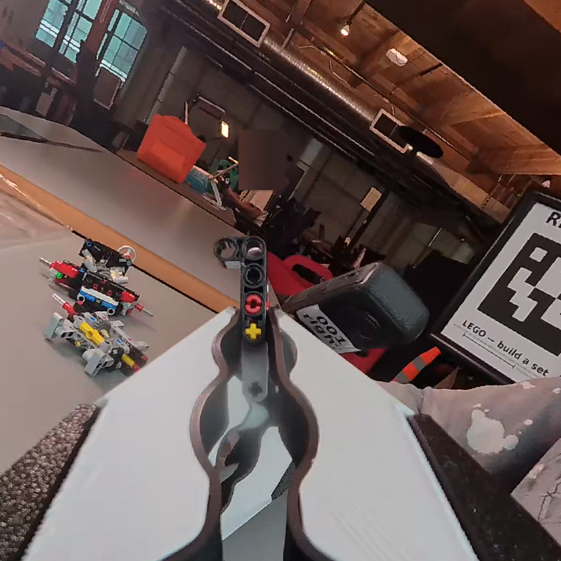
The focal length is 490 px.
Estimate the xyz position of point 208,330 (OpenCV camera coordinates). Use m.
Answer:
(-0.018, 0.013, 0.120)

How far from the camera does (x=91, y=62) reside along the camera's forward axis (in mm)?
5088

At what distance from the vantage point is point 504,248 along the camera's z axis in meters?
0.88

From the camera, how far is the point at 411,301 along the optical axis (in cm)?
25.5

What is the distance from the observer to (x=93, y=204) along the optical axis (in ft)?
2.67

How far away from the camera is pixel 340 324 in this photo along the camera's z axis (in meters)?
0.28

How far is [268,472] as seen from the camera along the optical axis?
25.5 centimetres

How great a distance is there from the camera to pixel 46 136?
1243 millimetres

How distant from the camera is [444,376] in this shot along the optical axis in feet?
6.84

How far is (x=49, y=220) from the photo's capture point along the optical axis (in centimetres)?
68.5
